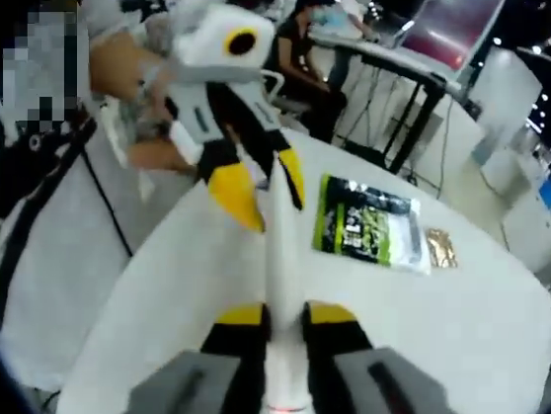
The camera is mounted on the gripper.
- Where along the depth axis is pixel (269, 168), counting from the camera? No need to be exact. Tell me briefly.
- 7 inches.
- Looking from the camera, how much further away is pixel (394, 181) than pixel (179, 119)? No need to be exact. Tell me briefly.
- 7 inches behind.
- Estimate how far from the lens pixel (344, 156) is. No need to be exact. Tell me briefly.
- Looks like 12 inches.
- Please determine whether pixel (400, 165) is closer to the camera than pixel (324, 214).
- no
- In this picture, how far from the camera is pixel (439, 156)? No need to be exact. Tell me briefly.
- About 52 inches from the camera.
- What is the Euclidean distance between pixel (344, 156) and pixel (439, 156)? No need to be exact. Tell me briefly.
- Around 67 inches.
